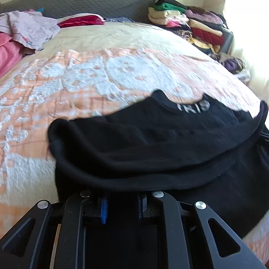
How distant is the black garment at [166, 148] from the bed at [80, 98] (cm)? Tell me briefly. I get 17.1 centimeters.
How far into the scene is the black garment at [166, 148], counting from the camera (cm)? Tell me briefly. The camera is 15.4 centimeters from the black garment at [166, 148].
What's farther from the viewpoint: the bed at [80, 98] or point [223, 195]? Tell me briefly. The bed at [80, 98], by depth.
Camera distance of point [98, 97] (cm)? Tell me briefly. Looks like 23.5 centimeters.
What depth does the camera see point [192, 166] at (cm)? Tell me briefly. 14.2 centimeters or so.
What's the range from the camera to point [17, 163] (cm)? Tell me briefly. Approximately 13.4 centimeters.
